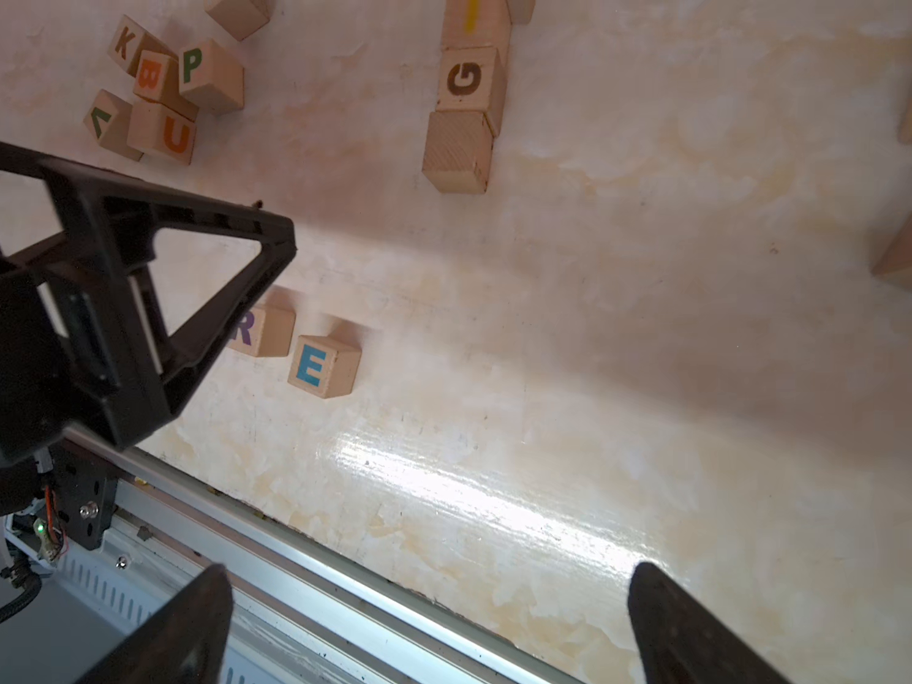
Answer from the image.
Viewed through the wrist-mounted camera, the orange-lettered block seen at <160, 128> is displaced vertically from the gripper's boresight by 93 mm up.
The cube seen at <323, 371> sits 243 mm from the camera.
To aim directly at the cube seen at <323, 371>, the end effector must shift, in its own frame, down.
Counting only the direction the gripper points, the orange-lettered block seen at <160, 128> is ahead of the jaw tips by 265 mm.
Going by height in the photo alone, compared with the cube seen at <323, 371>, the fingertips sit lower.
